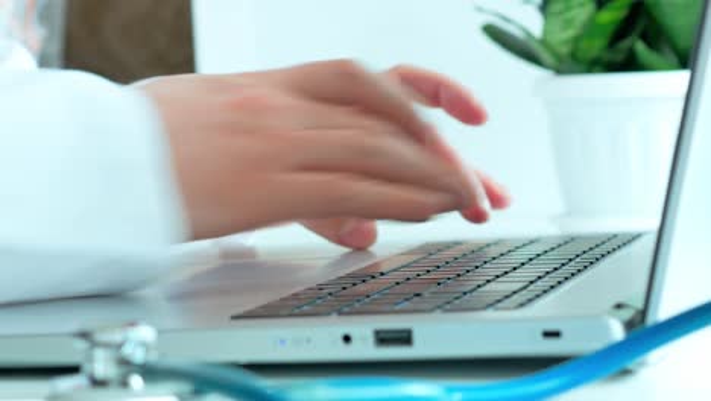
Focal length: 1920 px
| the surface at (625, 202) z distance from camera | 1256 mm |
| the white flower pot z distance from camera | 1263 mm |
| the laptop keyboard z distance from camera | 763 mm |
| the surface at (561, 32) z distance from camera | 1311 mm |
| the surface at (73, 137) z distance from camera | 763 mm |
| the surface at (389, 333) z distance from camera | 654 mm |
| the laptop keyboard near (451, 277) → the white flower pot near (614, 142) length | 522 mm |
